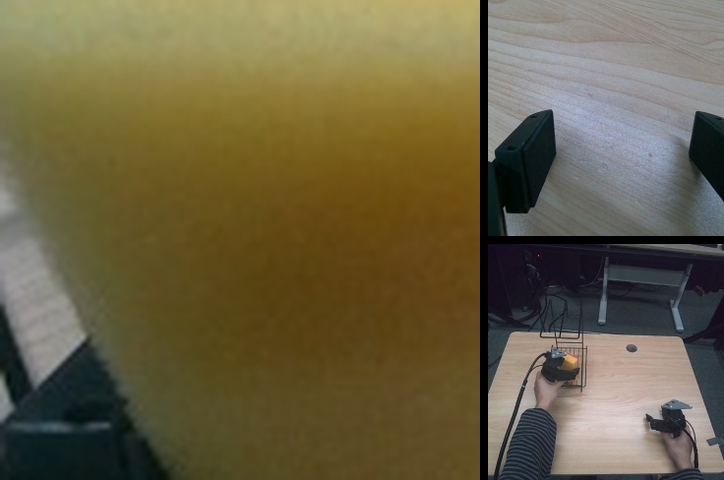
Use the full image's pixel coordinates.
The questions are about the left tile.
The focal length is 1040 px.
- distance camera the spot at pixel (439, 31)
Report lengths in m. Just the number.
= 0.036
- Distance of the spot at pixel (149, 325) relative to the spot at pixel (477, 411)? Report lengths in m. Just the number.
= 0.017
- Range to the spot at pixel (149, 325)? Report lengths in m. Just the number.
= 0.051
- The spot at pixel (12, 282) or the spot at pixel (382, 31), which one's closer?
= spot at pixel (382, 31)
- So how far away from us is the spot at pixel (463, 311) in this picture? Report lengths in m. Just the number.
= 0.046
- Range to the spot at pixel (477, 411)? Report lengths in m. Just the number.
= 0.053
